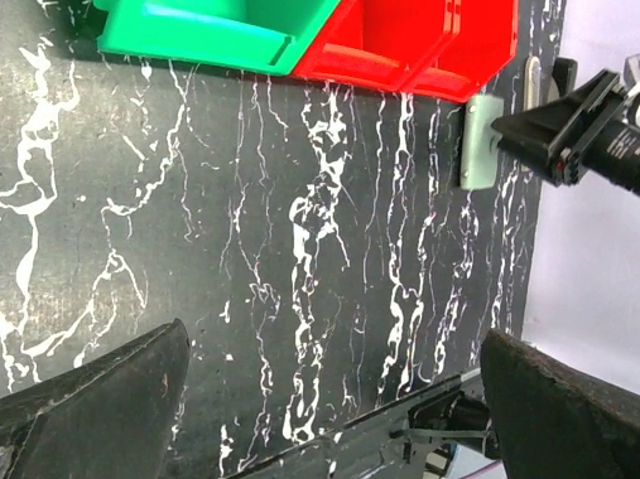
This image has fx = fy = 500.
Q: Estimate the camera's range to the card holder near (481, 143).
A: Estimated at 56.6 cm.
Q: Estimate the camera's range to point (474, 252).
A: Estimated at 62.5 cm.
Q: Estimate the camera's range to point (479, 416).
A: Estimated at 59.1 cm.
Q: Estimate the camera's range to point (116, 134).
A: Estimated at 28.1 cm.
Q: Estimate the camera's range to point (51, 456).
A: Estimated at 7.4 cm.
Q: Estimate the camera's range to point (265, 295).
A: Estimated at 37.6 cm.
